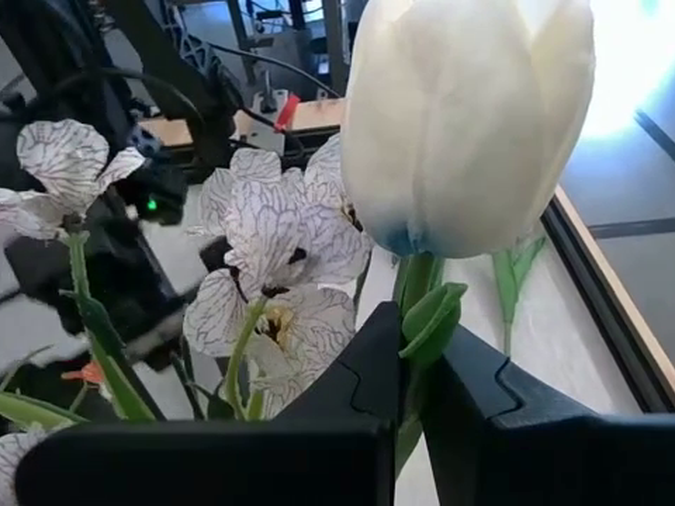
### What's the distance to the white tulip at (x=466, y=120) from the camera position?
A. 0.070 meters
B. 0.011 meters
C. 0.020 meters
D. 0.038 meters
A.

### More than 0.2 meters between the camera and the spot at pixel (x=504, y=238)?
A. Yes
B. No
B.

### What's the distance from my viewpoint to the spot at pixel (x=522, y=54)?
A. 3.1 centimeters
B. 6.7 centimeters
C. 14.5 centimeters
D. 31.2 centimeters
B.

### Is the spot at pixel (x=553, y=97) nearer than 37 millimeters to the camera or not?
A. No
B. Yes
A.

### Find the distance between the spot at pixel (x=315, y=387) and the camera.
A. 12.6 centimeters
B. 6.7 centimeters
B.

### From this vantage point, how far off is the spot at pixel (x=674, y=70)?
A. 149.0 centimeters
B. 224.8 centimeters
B.

